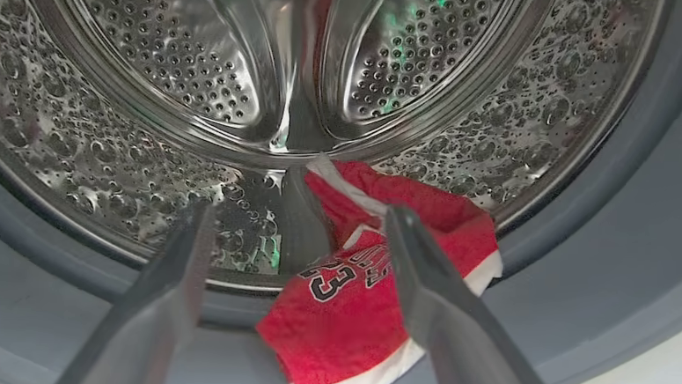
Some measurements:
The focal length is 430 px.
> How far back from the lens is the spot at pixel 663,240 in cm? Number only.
13.9
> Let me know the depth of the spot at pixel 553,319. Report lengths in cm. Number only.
15.6
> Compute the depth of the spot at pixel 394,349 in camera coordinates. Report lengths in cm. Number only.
17.5
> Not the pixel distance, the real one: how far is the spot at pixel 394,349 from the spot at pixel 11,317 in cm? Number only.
14.5
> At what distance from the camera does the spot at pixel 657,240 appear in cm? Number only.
14.1
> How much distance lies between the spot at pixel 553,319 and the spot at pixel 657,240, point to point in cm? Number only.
4.2
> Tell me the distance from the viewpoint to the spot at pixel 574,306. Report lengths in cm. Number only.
15.3
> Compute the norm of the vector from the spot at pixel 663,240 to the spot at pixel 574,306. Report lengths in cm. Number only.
3.5
